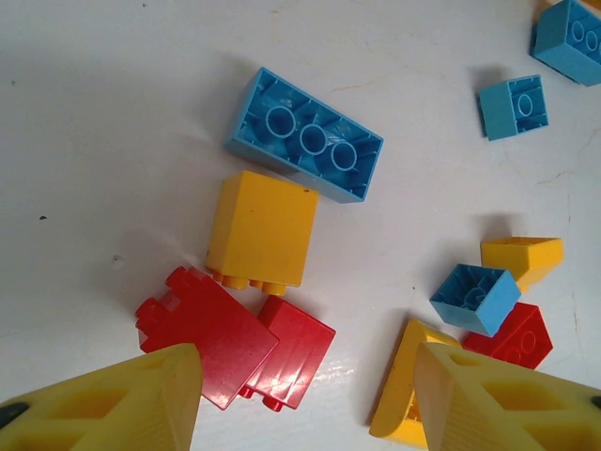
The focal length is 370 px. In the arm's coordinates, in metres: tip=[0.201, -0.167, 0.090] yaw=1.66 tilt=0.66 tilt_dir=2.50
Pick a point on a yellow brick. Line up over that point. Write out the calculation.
Yellow brick: pixel (266, 213)
Spot straight below the gripper: (249, 324)
Offset right in the picture ≈ 0.007 m
Offset up in the picture ≈ 0.041 m
Picture right, in the arm's axes = (cos(yaw), sin(yaw)) = (cos(1.66), sin(1.66)) = (-0.089, 0.996)
Picture up, in the arm's axes = (-sin(yaw), cos(yaw)) = (-0.996, -0.089)
Move = offset right * picture right + offset up * picture up = 0.007 * (-0.089, 0.996) + 0.041 * (-0.996, -0.089) = (-0.041, 0.003) m
Goal = tip + move = (0.201, -0.167) + (-0.041, 0.003) = (0.160, -0.164) m
Distance to move = sqrt((-0.041)^2 + 0.003^2) = 0.041 m
Lined up before moving (within 0.02 m)? 0.041 >= 0.02, so no
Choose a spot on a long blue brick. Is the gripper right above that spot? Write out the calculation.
Long blue brick: pixel (283, 129)
Spot straight below the gripper: (249, 324)
Offset right in the picture ≈ 0.020 m
Offset up in the picture ≈ 0.078 m
Picture right, in the arm's axes = (cos(yaw), sin(yaw)) = (cos(1.66), sin(1.66)) = (-0.089, 0.996)
Picture up, in the arm's axes = (-sin(yaw), cos(yaw)) = (-0.996, -0.089)
Move = offset right * picture right + offset up * picture up = 0.020 * (-0.089, 0.996) + 0.078 * (-0.996, -0.089) = (-0.079, 0.013) m
Goal = tip + move = (0.201, -0.167) + (-0.079, 0.013) = (0.122, -0.154) m
Distance to move = sqrt((-0.079)^2 + 0.013^2) = 0.080 m
Lined up (within 0.02 m)? 0.080 >= 0.02, so no
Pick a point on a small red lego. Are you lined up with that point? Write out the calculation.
Small red lego: pixel (522, 343)
Spot straight below the gripper: (249, 324)
Offset right in the picture ≈ 0.170 m
Offset up in the picture ≈ -0.033 m
Picture right, in the arm's axes = (cos(yaw), sin(yaw)) = (cos(1.66), sin(1.66)) = (-0.089, 0.996)
Picture up, in the arm's axes = (-sin(yaw), cos(yaw)) = (-0.996, -0.089)
Move = offset right * picture right + offset up * picture up = 0.170 * (-0.089, 0.996) + (-0.033) * (-0.996, -0.089) = (0.018, 0.172) m
Goal = tip + move = (0.201, -0.167) + (0.018, 0.172) = (0.219, 0.005) m
Distance to move = sqrt(0.018^2 + 0.172^2) = 0.173 m
Lined up (within 0.02 m)? 0.173 >= 0.02, so no
